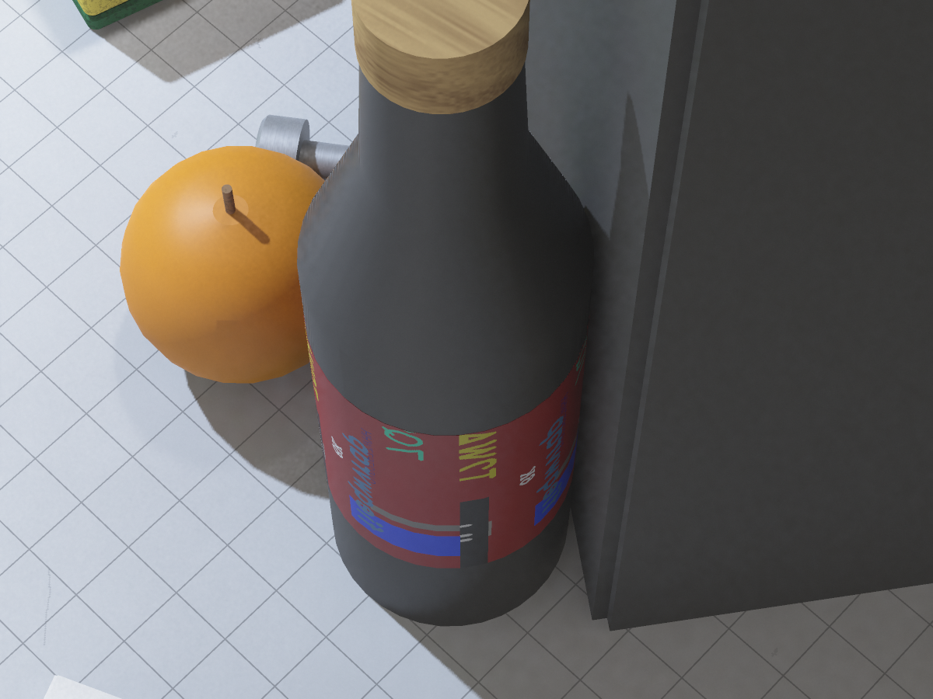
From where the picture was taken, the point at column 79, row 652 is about 0.581 m away.
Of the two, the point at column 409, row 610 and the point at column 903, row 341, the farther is the point at column 409, row 610.
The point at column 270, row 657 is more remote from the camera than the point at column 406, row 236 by 0.145 m.
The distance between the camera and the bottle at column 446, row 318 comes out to 0.447 m.
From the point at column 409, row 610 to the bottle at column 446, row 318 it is 0.150 m.
